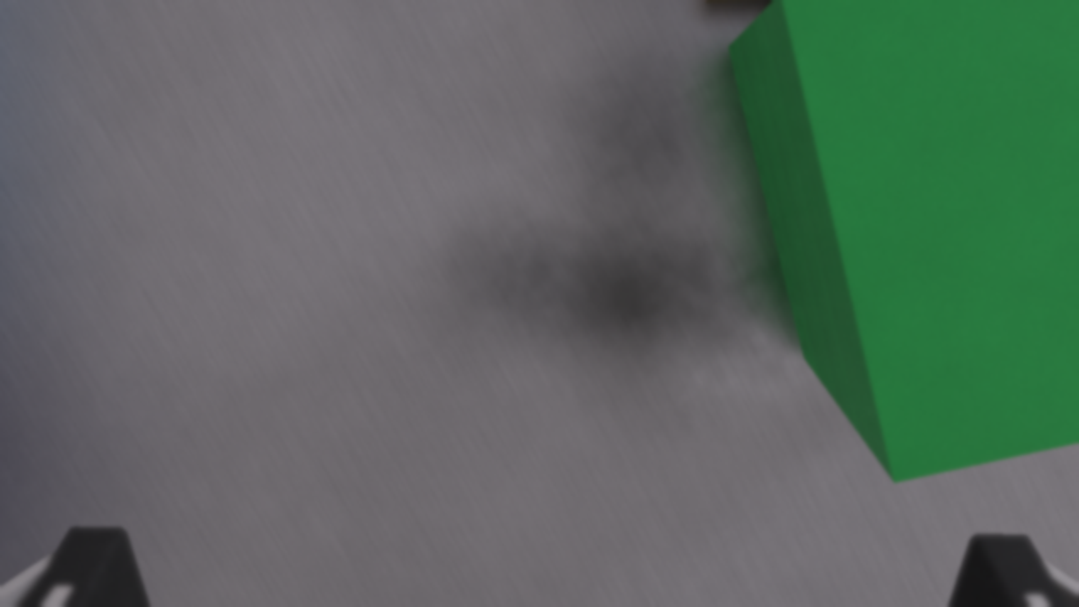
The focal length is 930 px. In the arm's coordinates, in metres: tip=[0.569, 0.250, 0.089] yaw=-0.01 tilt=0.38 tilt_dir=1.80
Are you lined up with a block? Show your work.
Block: at (926, 214)
Going straight down, the gripper lands at: (599, 328)
Gap right in the picture ≈ 0.056 m
Gap up in the picture ≈ 0.040 m
Picture right, in the arm's axes = (cos(yaw), sin(yaw)) = (cos(-0.01), sin(-0.01)) = (1.000, -0.010)
Picture up, in the arm's axes = (-sin(yaw), cos(yaw)) = (0.010, 1.000)
Move = gap right · picture right + gap up · picture up = 0.056 · (1.000, -0.010) + 0.040 · (0.010, 1.000) = (0.056, 0.039) m
Target = tip + move = (0.569, 0.250) + (0.056, 0.039) = (0.625, 0.289) m
Distance to move = √(0.056² + 0.039²) = 0.068 m
Lined up (within 0.02 m)? 0.068 ≥ 0.02, so no
